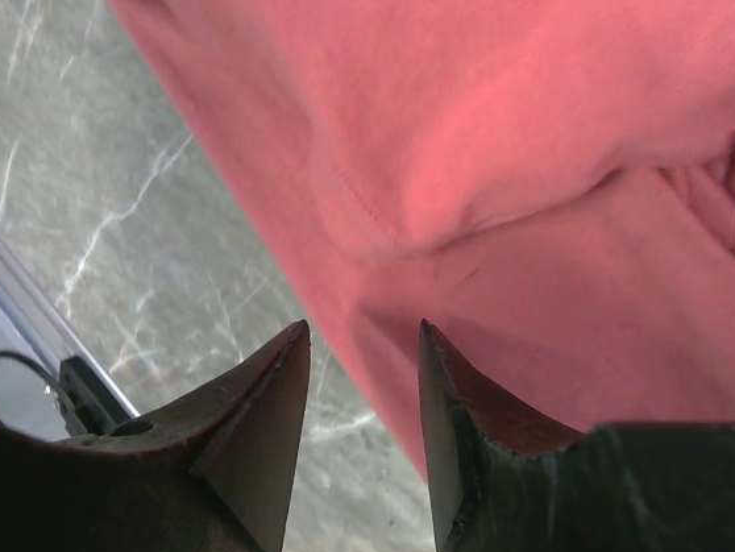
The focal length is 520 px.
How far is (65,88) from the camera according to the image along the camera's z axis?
0.248 metres

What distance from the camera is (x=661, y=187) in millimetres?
101

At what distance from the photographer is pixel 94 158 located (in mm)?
254

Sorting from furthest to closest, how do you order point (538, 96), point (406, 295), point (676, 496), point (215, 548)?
point (406, 295), point (538, 96), point (215, 548), point (676, 496)

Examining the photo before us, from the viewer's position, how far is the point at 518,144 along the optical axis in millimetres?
103

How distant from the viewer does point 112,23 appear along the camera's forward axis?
0.209 meters

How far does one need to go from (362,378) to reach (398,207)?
0.075 metres

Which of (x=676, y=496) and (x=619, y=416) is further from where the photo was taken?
(x=619, y=416)

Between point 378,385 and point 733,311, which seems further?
point 378,385

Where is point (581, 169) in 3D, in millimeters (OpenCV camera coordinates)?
(42, -21, 100)

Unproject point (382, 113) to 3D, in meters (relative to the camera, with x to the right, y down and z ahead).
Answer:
(0.003, -0.037, 0.117)

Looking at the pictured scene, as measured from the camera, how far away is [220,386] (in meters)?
0.098

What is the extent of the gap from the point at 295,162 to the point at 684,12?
11.5 centimetres

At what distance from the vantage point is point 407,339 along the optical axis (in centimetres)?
16.2

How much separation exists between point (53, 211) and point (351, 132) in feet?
0.835

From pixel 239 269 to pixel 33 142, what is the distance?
0.545 ft

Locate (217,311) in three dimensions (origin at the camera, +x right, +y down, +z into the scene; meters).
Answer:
(-0.067, 0.016, 0.233)

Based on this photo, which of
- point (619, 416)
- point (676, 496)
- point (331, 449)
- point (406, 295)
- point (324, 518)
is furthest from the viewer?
point (324, 518)

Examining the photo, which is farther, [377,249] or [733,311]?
[377,249]

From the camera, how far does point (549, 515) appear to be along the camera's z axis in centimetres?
4.2

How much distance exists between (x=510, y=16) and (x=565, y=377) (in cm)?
8.9

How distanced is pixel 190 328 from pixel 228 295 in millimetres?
42

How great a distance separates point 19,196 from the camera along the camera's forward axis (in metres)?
0.324
